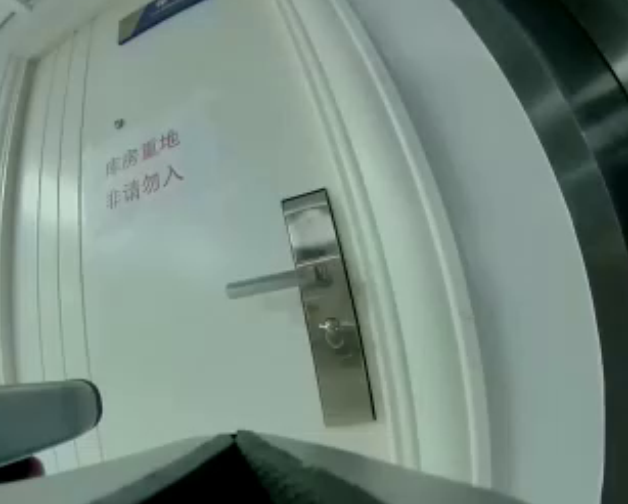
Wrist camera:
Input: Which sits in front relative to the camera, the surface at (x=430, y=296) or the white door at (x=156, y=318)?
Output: Between the white door at (x=156, y=318) and the surface at (x=430, y=296), the nearer to the camera turns out to be the surface at (x=430, y=296).
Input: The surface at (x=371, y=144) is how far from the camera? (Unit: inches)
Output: The distance from the camera to the surface at (x=371, y=144) is 16.6in.
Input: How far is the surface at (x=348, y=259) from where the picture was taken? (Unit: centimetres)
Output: The camera sees the surface at (x=348, y=259) at a depth of 43.4cm.
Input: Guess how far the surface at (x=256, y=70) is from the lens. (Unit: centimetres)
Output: The camera is separated from the surface at (x=256, y=70) by 52.9cm.
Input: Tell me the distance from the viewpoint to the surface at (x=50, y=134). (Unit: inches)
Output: The range from the camera to the surface at (x=50, y=134) is 24.2in.
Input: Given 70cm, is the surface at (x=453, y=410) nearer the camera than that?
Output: yes
